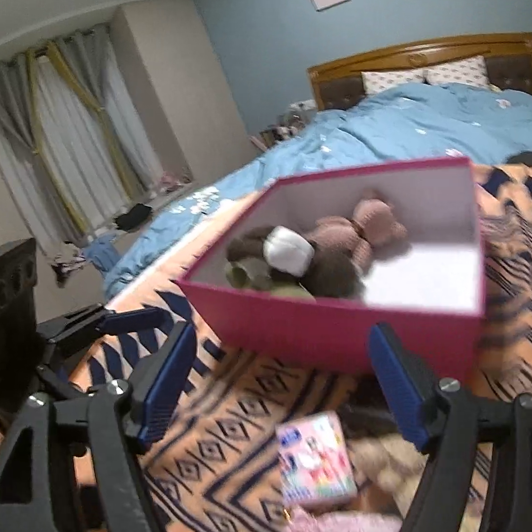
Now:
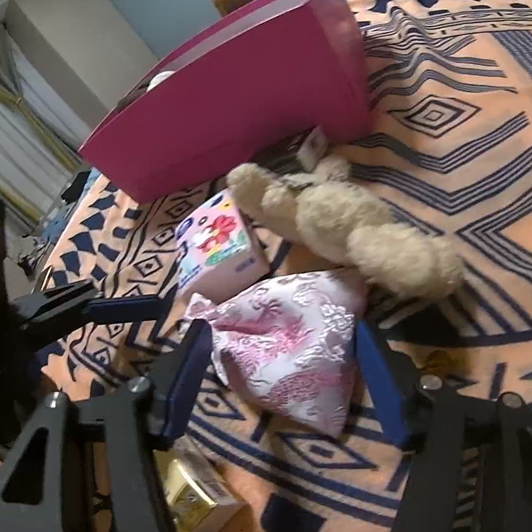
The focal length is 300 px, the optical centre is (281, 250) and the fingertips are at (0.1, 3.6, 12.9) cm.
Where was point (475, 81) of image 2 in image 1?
out of view
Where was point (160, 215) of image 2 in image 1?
[249, 377]
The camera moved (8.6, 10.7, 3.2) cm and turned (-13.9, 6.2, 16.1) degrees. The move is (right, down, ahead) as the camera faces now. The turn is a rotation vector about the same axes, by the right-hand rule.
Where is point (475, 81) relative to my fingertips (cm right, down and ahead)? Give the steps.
Match in image 1: out of view, so can't triangulate
Estimated depth ≈ 17.4 cm
Right of the camera ≈ 15.7 cm
Down from the camera ≈ -13.6 cm
From the fingertips = (right, down, depth) - fingertips = (15.7, -13.6, 17.4) - (0.1, 3.6, 12.9) = (15.6, -17.2, 4.5) cm
Would closing now pinch that exact spot? no
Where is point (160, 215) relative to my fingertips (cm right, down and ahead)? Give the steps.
Match in image 1: (249, 377)
Lens distortion: too large to triangulate
Estimated depth ≈ 28.9 cm
Right of the camera ≈ -12.4 cm
Down from the camera ≈ -3.6 cm
From the fingertips = (right, down, depth) - fingertips = (-12.4, -3.6, 28.9) - (0.1, 3.6, 12.9) = (-12.5, -7.2, 16.0) cm
Would closing now pinch that exact spot? no
